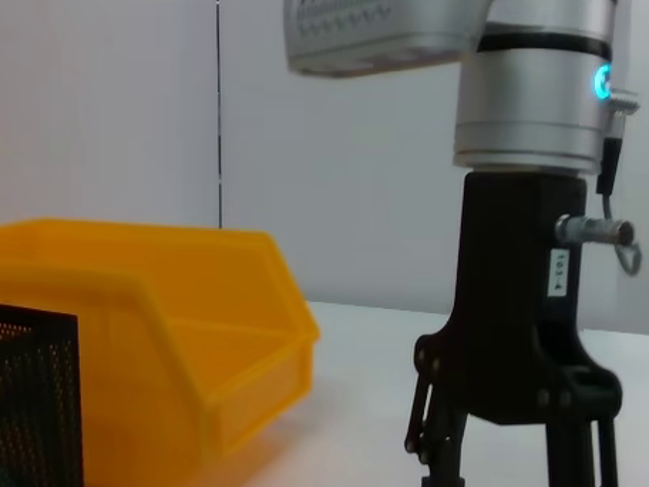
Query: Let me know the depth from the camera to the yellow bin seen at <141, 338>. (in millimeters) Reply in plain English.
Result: It's 417 mm away.
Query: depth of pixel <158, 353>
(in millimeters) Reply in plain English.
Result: I'd estimate 414 mm.
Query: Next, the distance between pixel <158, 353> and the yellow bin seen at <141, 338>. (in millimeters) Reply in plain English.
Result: They're about 12 mm apart.
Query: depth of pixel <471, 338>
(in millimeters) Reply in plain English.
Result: Roughly 331 mm from the viewpoint.
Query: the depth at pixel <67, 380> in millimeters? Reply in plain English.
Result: 369 mm or so.
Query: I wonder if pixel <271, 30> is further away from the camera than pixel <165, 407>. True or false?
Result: true
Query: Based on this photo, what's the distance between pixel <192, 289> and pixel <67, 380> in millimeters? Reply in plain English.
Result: Around 185 mm.
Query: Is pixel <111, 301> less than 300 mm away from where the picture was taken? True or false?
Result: false
